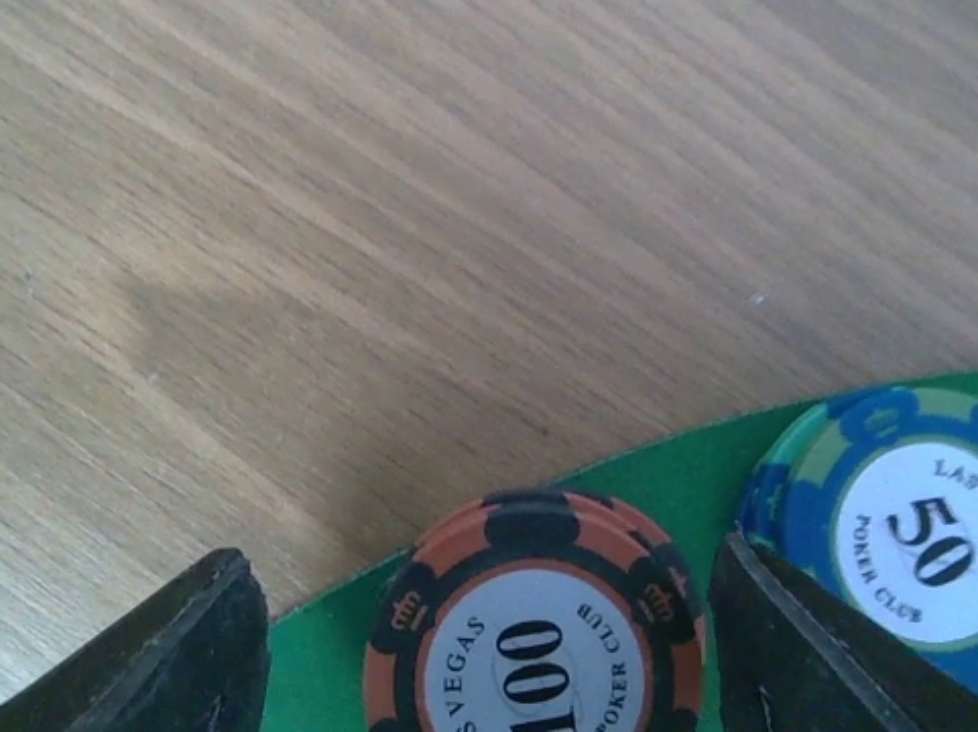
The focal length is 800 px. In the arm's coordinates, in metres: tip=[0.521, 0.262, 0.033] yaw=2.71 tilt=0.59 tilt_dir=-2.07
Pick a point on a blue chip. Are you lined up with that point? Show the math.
Blue chip: pixel (926, 505)
Going straight down, the gripper lands at: (489, 589)
Offset right in the image ≈ 0.058 m
Offset up in the image ≈ 0.009 m
Image right, in the arm's axes = (cos(yaw), sin(yaw)) = (cos(2.71), sin(2.71)) = (-0.908, 0.418)
Image up, in the arm's axes = (-sin(yaw), cos(yaw)) = (-0.418, -0.908)
Move = offset right * image right + offset up * image up = 0.058 * (-0.908, 0.418) + 0.009 * (-0.418, -0.908) = (-0.056, 0.016) m
Target = tip + move = (0.521, 0.262) + (-0.056, 0.016) = (0.465, 0.278) m
Length of the move = sqrt((-0.056)^2 + 0.016^2) = 0.058 m
Lined up (within 0.02 m)? 0.058 >= 0.02, so no
